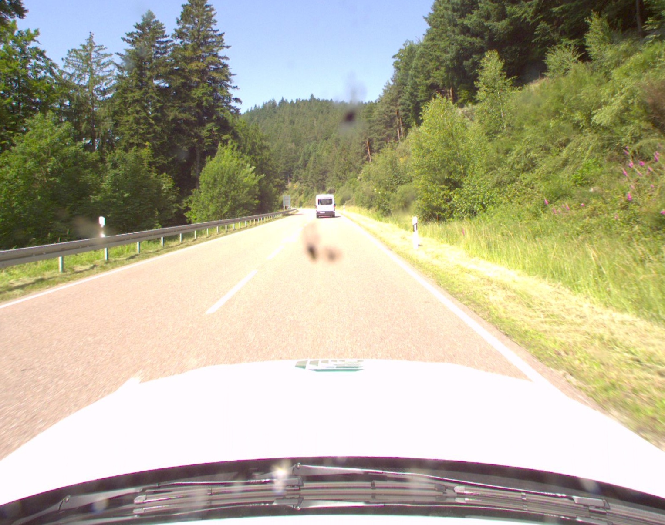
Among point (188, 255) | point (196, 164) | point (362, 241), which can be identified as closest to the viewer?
point (188, 255)

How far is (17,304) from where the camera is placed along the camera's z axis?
22.6 ft

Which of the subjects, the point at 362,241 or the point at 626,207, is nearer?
the point at 626,207

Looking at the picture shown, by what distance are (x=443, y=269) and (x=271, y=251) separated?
20.2 feet

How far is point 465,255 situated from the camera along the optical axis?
1216 cm

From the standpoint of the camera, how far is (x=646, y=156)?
38.5ft

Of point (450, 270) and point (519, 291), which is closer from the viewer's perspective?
point (519, 291)

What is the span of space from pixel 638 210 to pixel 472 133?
503 inches

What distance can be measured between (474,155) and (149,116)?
34961mm

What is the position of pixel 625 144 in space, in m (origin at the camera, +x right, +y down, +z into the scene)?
(9.12, -3.66, 12.95)

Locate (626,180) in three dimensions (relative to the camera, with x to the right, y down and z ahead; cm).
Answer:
(779, -217, 1119)

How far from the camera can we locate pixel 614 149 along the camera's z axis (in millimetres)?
12887

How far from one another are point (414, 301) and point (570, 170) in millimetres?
10774

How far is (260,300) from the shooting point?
275 inches

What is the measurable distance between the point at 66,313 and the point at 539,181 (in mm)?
13787

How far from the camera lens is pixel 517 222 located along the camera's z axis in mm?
14081

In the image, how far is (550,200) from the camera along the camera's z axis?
554 inches

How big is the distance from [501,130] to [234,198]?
28.0 meters

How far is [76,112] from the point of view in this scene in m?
40.4

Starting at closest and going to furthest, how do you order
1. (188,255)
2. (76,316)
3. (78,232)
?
(76,316), (188,255), (78,232)

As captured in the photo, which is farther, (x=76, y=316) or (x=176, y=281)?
(x=176, y=281)

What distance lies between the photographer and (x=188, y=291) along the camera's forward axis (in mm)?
7774

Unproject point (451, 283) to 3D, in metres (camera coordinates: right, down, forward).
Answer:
(2.23, 0.35, 8.15)
